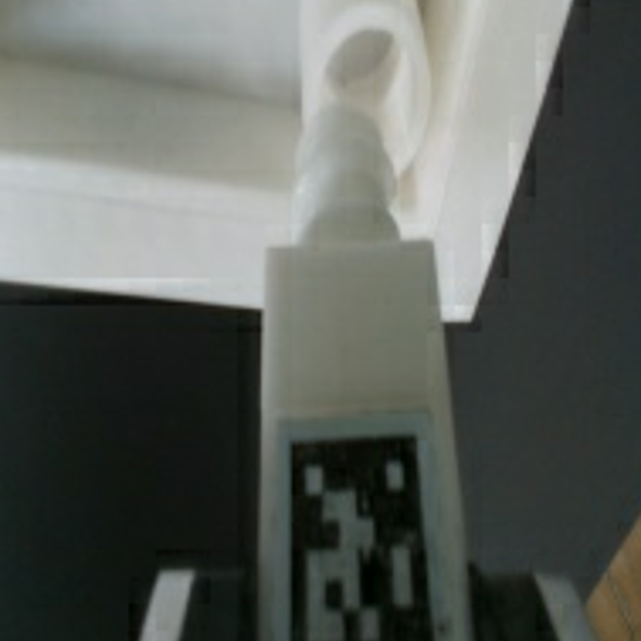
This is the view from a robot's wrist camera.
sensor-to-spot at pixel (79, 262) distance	15.5 cm
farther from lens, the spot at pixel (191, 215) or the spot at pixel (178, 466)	the spot at pixel (178, 466)
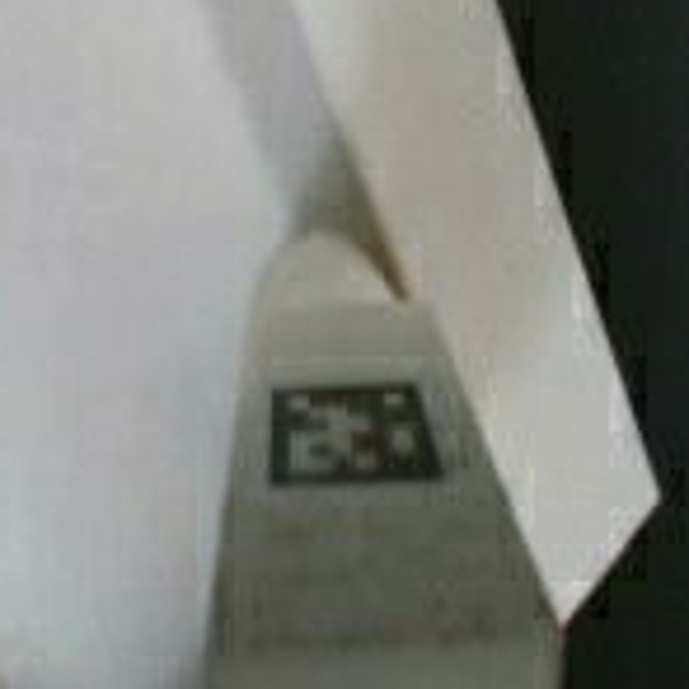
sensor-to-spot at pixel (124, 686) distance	16.2 cm
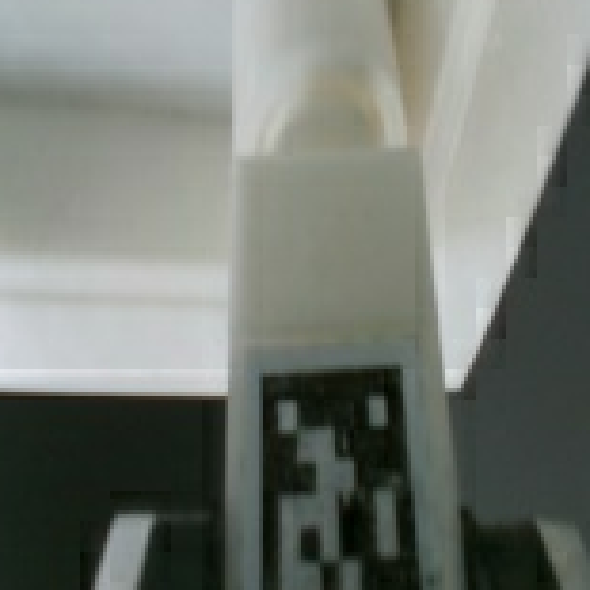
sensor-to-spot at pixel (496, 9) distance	10.0 cm
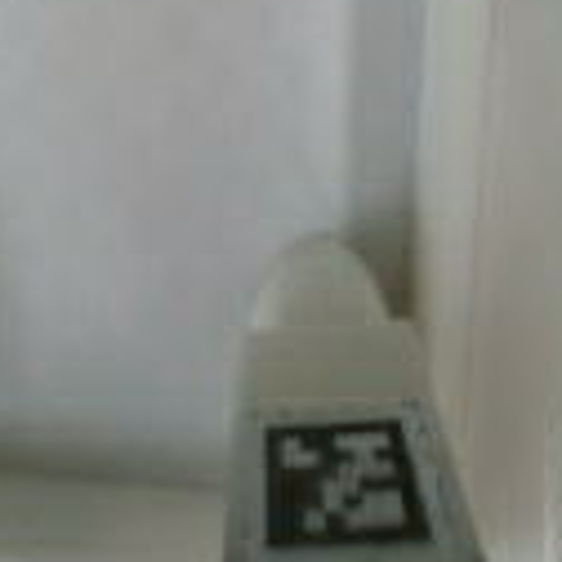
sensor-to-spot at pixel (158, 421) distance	15.9 cm
